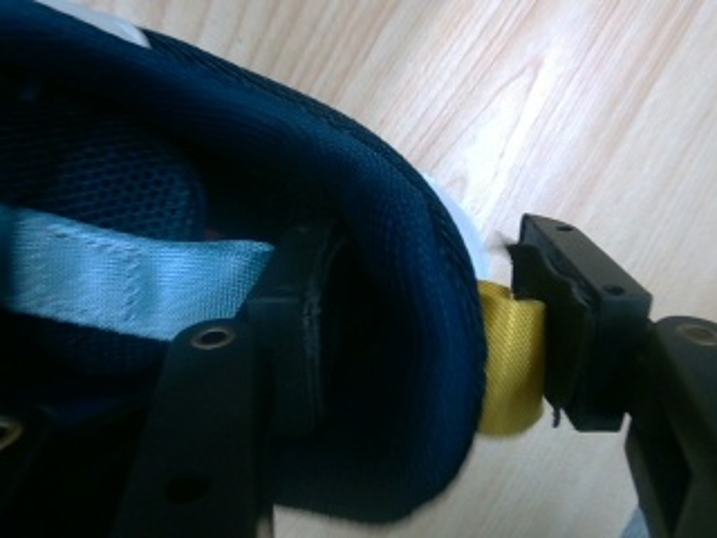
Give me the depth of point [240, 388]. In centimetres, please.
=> 6.6
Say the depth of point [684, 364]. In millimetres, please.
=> 64
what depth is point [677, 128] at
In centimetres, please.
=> 17.1
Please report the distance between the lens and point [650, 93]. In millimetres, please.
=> 169
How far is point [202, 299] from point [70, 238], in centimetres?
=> 3.6
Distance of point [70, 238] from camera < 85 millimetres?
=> No
